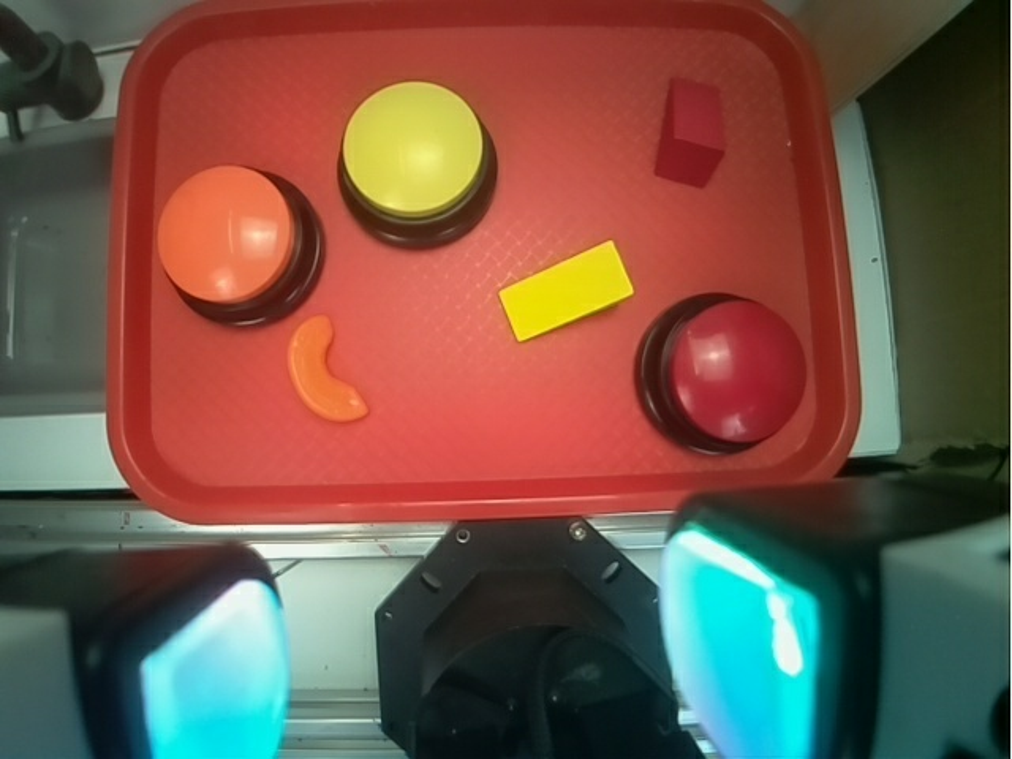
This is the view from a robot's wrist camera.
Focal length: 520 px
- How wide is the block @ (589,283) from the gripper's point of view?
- 3.0 centimetres
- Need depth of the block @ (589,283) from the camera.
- 27.4 centimetres
